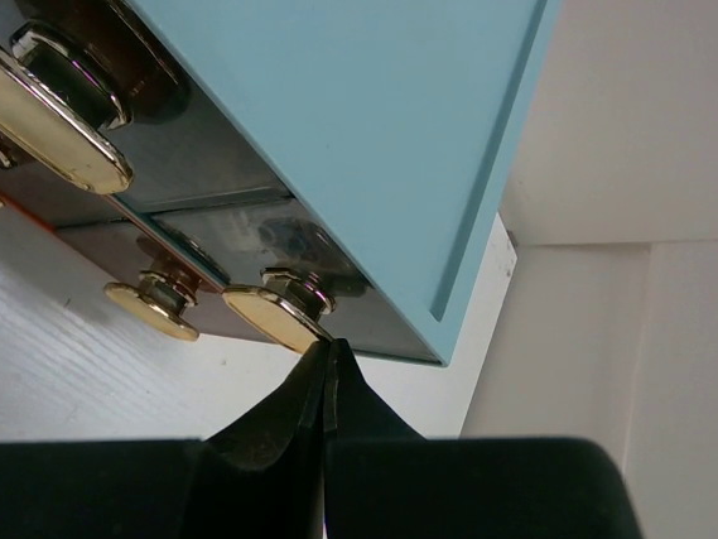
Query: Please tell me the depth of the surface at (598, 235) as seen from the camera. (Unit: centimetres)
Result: 55.8 centimetres.
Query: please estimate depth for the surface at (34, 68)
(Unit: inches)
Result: 3.7 inches.
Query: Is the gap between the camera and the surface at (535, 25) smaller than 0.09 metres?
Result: No.
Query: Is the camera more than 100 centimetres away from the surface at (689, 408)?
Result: No.
